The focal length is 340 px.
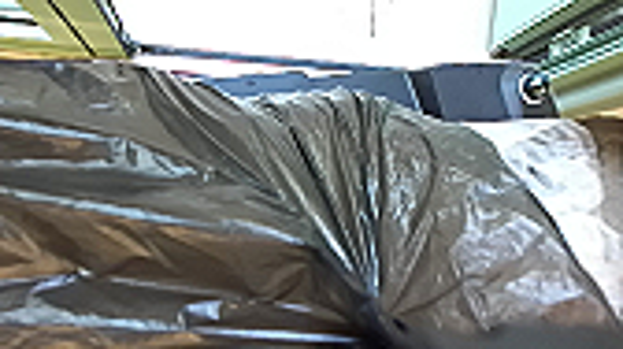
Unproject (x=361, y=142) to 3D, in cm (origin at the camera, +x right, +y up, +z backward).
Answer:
(2.1, 1.3, -14.1)

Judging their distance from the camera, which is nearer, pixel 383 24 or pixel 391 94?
pixel 391 94

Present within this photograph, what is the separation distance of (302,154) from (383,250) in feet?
0.157

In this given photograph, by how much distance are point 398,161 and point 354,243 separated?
1.65 inches

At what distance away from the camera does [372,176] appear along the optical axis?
0.132 meters

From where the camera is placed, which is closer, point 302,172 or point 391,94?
point 302,172

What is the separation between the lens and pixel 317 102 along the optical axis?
156mm

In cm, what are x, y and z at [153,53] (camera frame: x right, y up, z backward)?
(-34.7, 26.6, -73.9)

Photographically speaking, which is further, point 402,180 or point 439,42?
point 439,42

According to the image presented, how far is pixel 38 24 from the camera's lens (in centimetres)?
60.6

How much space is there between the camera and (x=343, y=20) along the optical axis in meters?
0.953

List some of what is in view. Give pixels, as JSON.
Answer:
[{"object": "gathered plastic trash bag", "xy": [231, 187]}]

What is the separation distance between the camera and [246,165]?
0.144 metres

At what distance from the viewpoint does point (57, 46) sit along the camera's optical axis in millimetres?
635

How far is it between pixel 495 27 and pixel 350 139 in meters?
1.195

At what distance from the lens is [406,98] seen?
1.766 ft

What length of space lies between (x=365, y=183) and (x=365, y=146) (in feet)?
0.062

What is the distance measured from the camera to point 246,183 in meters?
0.141
